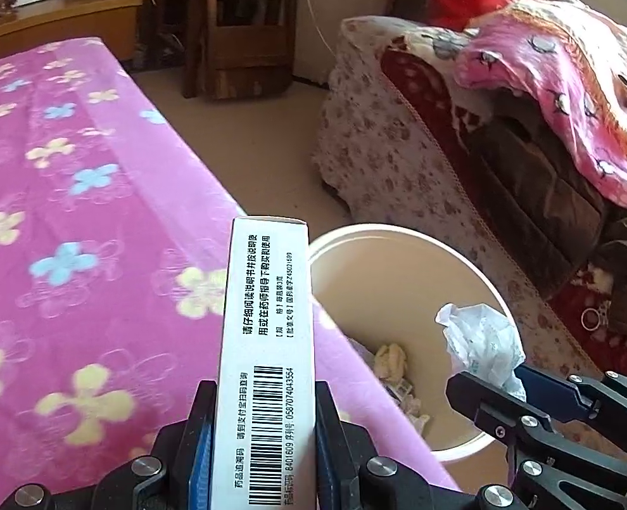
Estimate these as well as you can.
The camera is separated from the surface at column 458, row 479 by 60.9 cm.
Of the two, the surface at column 288, row 12 and the surface at column 405, row 341, the farther is the surface at column 288, row 12.
Between the surface at column 411, row 39 and the surface at column 184, row 322, the lens is nearest to the surface at column 184, row 322.
Comparing how far the surface at column 196, row 2 and the surface at column 114, row 284 are from the camera, the farther is the surface at column 196, row 2.
The distance of the surface at column 405, row 341 from the surface at column 184, row 322 is about 39.2 cm.
